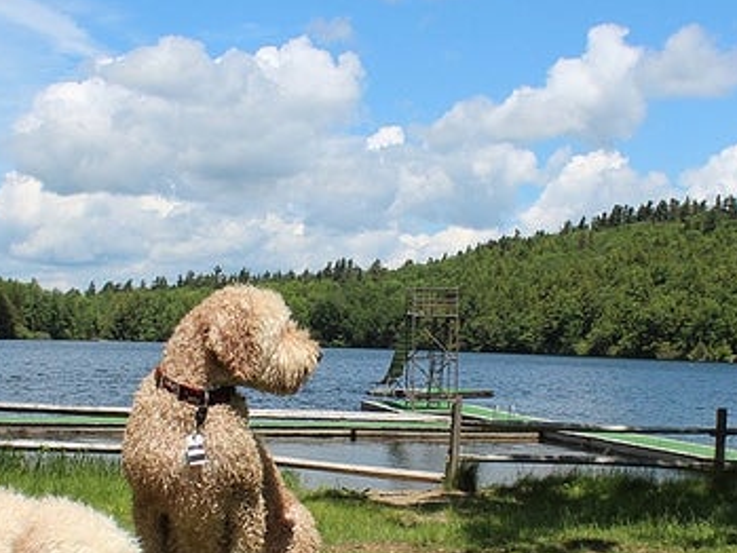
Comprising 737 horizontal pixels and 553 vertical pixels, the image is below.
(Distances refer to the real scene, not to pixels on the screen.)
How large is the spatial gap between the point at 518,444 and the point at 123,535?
2526 cm

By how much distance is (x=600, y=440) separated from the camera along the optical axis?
92.3ft

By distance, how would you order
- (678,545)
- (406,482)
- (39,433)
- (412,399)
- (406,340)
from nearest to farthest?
(678,545), (406,482), (39,433), (412,399), (406,340)

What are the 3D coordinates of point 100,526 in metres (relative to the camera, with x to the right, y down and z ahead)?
(-1.02, 0.95, 4.51)

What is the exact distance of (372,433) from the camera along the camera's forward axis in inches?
1229

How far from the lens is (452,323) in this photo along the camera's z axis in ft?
170

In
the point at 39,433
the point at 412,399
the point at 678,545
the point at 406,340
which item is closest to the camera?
the point at 678,545

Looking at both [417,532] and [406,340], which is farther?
[406,340]

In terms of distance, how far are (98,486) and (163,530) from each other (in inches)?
341

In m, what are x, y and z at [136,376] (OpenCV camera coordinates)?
(-14.63, 6.36, 75.13)

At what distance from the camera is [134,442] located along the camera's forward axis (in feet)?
16.4

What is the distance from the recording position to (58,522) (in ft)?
14.7

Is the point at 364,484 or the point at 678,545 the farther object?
the point at 364,484

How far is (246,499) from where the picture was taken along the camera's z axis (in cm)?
506

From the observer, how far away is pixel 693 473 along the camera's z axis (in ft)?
62.6

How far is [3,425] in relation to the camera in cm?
2768

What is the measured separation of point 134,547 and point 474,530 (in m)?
8.85

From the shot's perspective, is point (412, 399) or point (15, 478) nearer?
point (15, 478)

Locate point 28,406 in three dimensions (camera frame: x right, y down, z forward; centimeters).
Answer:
(-538, 206, 1885)

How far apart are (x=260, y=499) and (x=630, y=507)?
9.51 m

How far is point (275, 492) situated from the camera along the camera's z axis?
547 centimetres

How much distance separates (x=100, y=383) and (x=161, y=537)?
60403mm

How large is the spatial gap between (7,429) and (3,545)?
24.3 m
